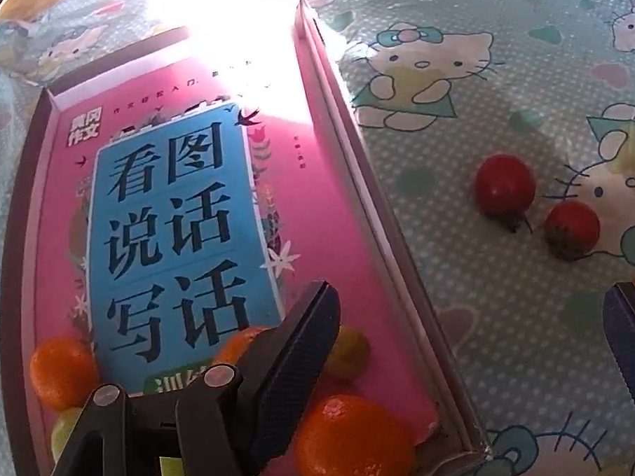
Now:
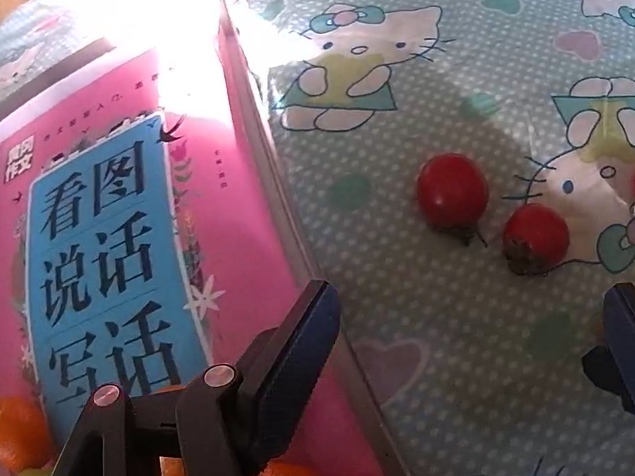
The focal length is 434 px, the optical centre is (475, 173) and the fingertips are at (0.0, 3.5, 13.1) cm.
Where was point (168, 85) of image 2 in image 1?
[245, 77]
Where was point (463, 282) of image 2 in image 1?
[510, 261]
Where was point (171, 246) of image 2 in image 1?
[250, 213]
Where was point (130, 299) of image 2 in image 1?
[204, 258]
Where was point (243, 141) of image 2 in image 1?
[323, 131]
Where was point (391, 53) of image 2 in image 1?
[450, 70]
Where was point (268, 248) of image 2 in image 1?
[345, 221]
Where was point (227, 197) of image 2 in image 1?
[306, 176]
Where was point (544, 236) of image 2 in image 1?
[580, 226]
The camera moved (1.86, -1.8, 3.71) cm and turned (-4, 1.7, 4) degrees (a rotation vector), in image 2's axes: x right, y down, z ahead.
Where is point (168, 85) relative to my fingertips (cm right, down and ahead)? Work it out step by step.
Match in image 1: (245, 77)
Lens distortion: too large to triangulate
Estimated depth ≈ 20.7 cm
Right of the camera ≈ -18.3 cm
Down from the camera ≈ -5.3 cm
From the fingertips = (right, down, depth) − fingertips = (-18.3, -5.3, 20.7) − (0.0, 3.5, 13.1) = (-18.3, -8.8, 7.6) cm
Between the fingers? no
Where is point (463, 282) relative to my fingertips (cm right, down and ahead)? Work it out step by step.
Match in image 1: (510, 261)
Lens distortion: small
With the camera's turn undone = (510, 261) rotated by (4, -1.7, -4) degrees = (502, 228)
Parallax in y = 228 − 282 = -54 px
Pixels from centre = 228 − 173 = 55 px
Depth = (focal length × move down − pixels from centre × move ahead) ÷ parallax = (434 × (-1.8) − 55 × 3.71) ÷ (-54) = (-781.2 − 204.05) ÷ (-54) = -985.25 ÷ (-54) = 18.2 cm
Right of the camera = (x − centre x) × depth ÷ focal length = (463 − 475) × 18.2 ÷ 434 = -0.5 cm
Down from the camera = (y − centre y) × depth ÷ focal length = (282 − 173) × 18.2 ÷ 434 = 4.6 cm
From the fingertips = (right, down, depth) − fingertips = (-0.5, 4.6, 18.2) − (0.0, 3.5, 13.1) = (-0.5, 1.1, 5.1) cm
Between the fingers? no
